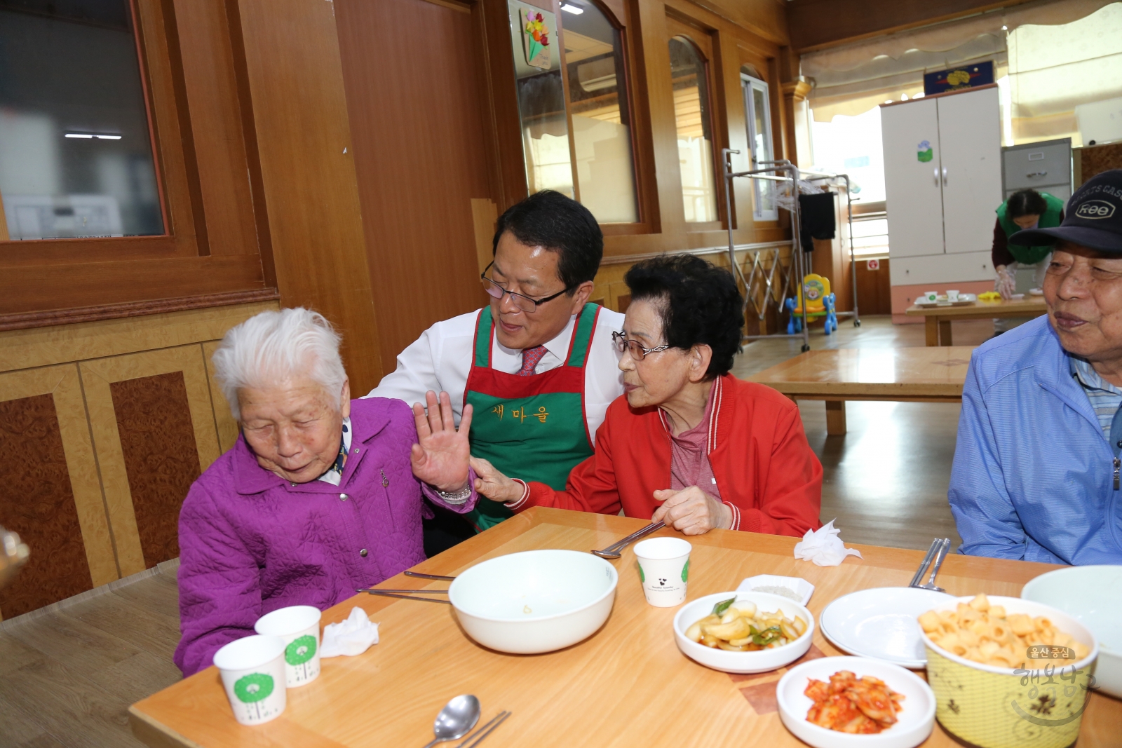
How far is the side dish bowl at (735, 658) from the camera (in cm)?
86.9
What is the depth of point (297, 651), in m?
0.946
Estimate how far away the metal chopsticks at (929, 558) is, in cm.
109.3
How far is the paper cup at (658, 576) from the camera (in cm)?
105.5
